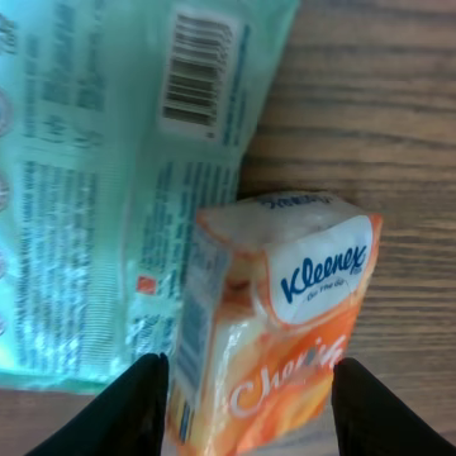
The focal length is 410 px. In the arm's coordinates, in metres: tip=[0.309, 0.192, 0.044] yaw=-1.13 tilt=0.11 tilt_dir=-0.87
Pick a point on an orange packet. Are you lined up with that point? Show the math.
Orange packet: at (284, 251)
Going straight down, the gripper lands at: (251, 365)
Gap right in the image ≈ 0.008 m
Gap up in the image ≈ 0.028 m
Image right, in the arm's axes = (cos(yaw), sin(yaw)) = (cos(-1.13), sin(-1.13)) = (0.427, -0.904)
Image up, in the arm's axes = (-sin(yaw), cos(yaw)) = (0.904, 0.427)
Move = gap right × image right + gap up × image up = 0.008 × (0.427, -0.904) + 0.028 × (0.904, 0.427) = (0.029, 0.005) m
Target = tip + move = (0.309, 0.192) + (0.029, 0.005) = (0.338, 0.197) m
Distance to move = √(0.029² + 0.005²) = 0.029 m
Lined up (within 0.02 m)? 0.029 ≥ 0.02, so no
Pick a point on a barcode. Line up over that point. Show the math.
Barcode: at (196, 77)
Going straight down, the gripper lands at: (251, 365)
Gap right in the image ≈ -0.011 m
Gap up in the image ≈ 0.064 m
Image right, in the arm's axes = (cos(yaw), sin(yaw)) = (cos(-1.13), sin(-1.13)) = (0.427, -0.904)
Image up, in the arm's axes = (-sin(yaw), cos(yaw)) = (0.904, 0.427)
Move = gap right × image right + gap up × image up = -0.011 × (0.427, -0.904) + 0.064 × (0.904, 0.427) = (0.053, 0.037) m
Target = tip + move = (0.309, 0.192) + (0.053, 0.037) = (0.362, 0.229) m
Distance to move = √(0.053² + 0.037²) = 0.065 m
Lined up to begin with (within 0.02 m)? 0.065 ≥ 0.02, so no
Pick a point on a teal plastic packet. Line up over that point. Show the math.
Teal plastic packet: at (107, 89)
Going straight down, the gripper lands at: (251, 365)
Gap right in the image ≈ -0.032 m
Gap up in the image ≈ 0.061 m
Image right, in the arm's axes = (cos(yaw), sin(yaw)) = (cos(-1.13), sin(-1.13)) = (0.427, -0.904)
Image up, in the arm's axes = (-sin(yaw), cos(yaw)) = (0.904, 0.427)
Move = gap right × image right + gap up × image up = -0.032 × (0.427, -0.904) + 0.061 × (0.904, 0.427) = (0.041, 0.055) m
Target = tip + move = (0.309, 0.192) + (0.041, 0.055) = (0.350, 0.247) m
Distance to move = √(0.041² + 0.055²) = 0.069 m
Lined up to begin with (within 0.02 m)? 0.069 ≥ 0.02, so no
